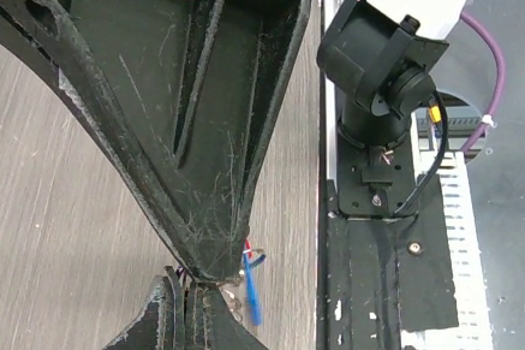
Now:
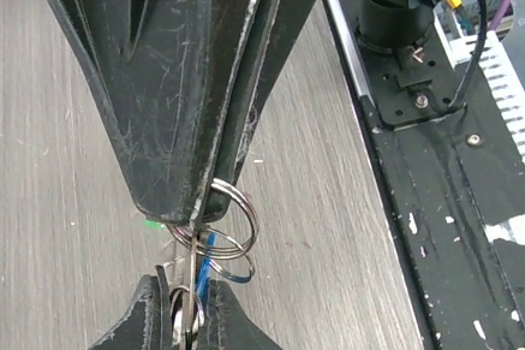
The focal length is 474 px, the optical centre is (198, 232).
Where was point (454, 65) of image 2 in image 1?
[417, 174]
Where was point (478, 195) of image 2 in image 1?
[404, 300]
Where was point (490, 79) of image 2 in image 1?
[446, 196]
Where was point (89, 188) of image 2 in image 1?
[62, 197]
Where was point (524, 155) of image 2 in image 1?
[455, 275]
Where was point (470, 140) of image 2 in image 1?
[411, 247]
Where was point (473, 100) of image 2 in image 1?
[425, 211]
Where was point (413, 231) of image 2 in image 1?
[337, 318]
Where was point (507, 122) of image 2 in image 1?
[450, 239]
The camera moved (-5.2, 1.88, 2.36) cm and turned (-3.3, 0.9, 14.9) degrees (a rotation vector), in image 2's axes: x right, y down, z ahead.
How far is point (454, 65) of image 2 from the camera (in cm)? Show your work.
Match in image 1: (417, 174)
Lens distortion: small
Corrected for the turn = (417, 174) rotated by (3.3, -0.9, -14.9) degrees = (385, 93)
Disparity in x = 385 − 454 = -69 px
Pixels from centre = 385 − 198 = 187 px
Depth = (focal length × move right − pixels from centre × move ahead) / disparity = (474 × (-5.2) − 187 × 2.36) / (-69) = (-2464.8 − 441.32) / (-69) = -2906.12 / (-69) = 42.1 cm
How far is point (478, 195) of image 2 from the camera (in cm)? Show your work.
Match in image 1: (404, 300)
Lens distortion: small
Corrected for the turn = (404, 300) rotated by (3.3, -0.9, -14.9) degrees = (402, 219)
Disparity in x = 402 − 478 = -76 px
Pixels from centre = 402 − 198 = 204 px
Depth = (focal length × move right − pixels from centre × move ahead) / disparity = (474 × (-5.2) − 204 × 2.36) / (-76) = (-2464.8 − 481.44) / (-76) = -2946.24 / (-76) = 38.8 cm
